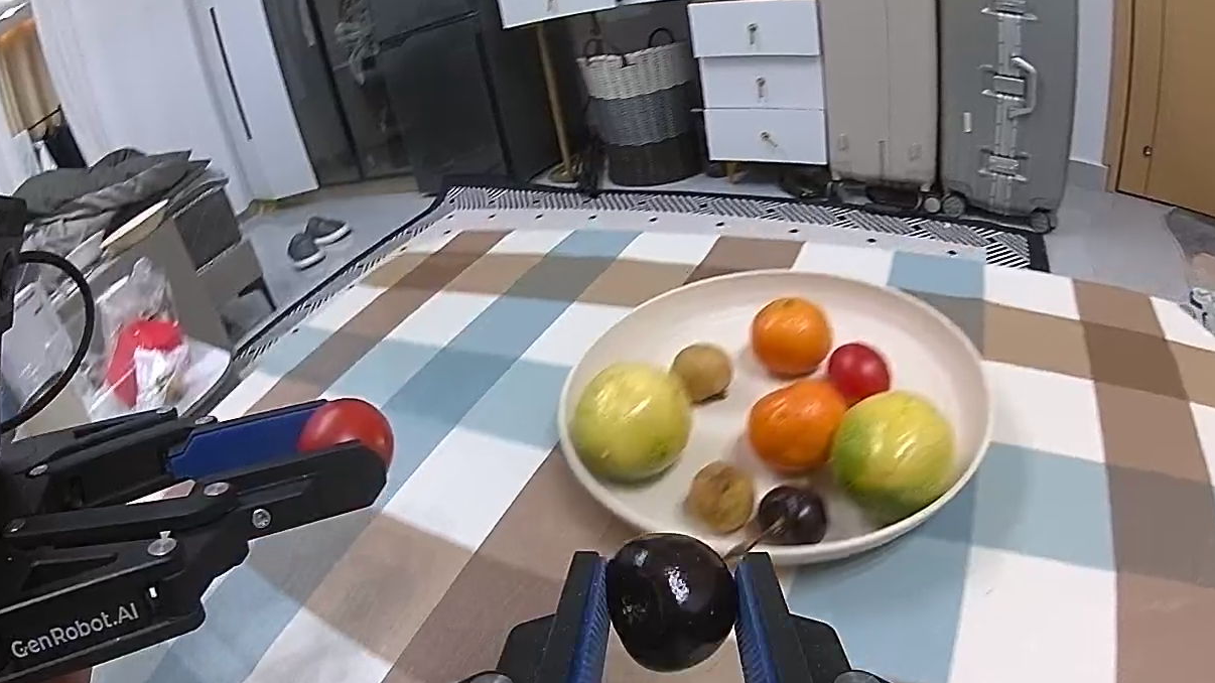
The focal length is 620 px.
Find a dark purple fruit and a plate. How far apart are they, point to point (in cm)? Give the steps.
Dark purple fruit: at (673, 618), depth ≈ 11.0 cm
Plate: at (953, 330), depth ≈ 28.3 cm
Offset in the image plane ≈ 16.2 cm
Depth offset = 28.3 - 11.0 = 17.3 cm
Straight-line distance = sqrt(offset in the image plane^2 + depth offset^2) = sqrt(16.2^2 + 17.3^2) = 23.7 cm
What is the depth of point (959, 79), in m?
1.21
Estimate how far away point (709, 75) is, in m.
1.50
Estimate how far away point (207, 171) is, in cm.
131.6
